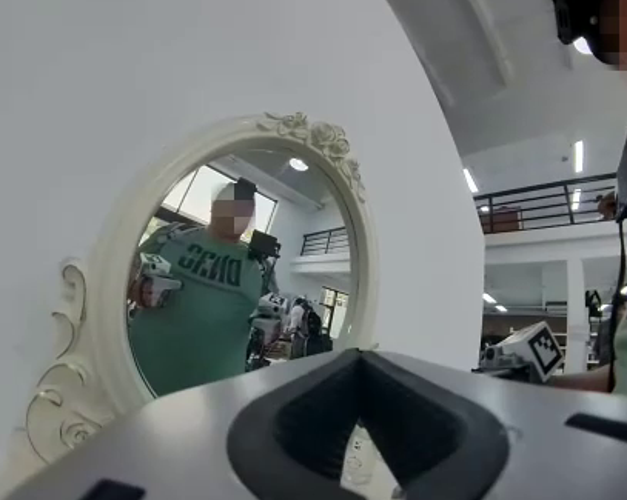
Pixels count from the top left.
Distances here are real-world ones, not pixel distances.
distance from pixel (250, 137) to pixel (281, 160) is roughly 0.1 meters
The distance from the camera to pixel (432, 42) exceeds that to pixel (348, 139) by 2.7 meters.
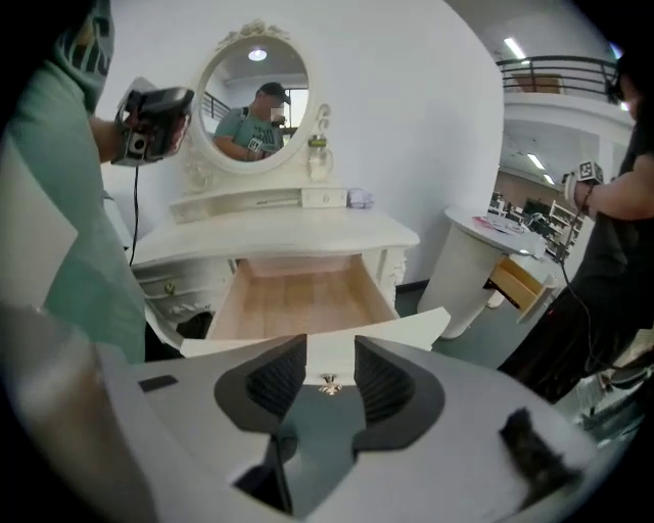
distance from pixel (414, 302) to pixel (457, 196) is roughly 0.9 meters
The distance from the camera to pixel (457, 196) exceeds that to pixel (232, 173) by 0.3 meters.
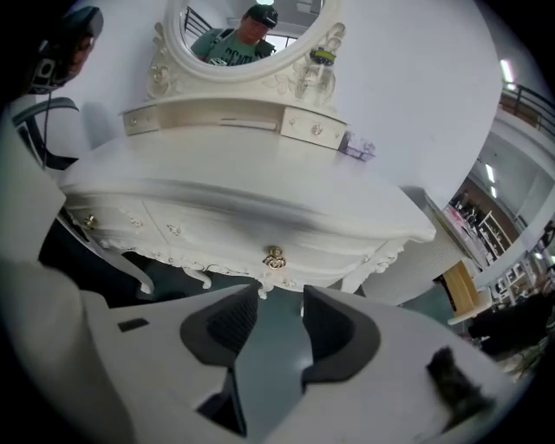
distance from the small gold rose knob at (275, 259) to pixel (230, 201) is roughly 0.1 meters
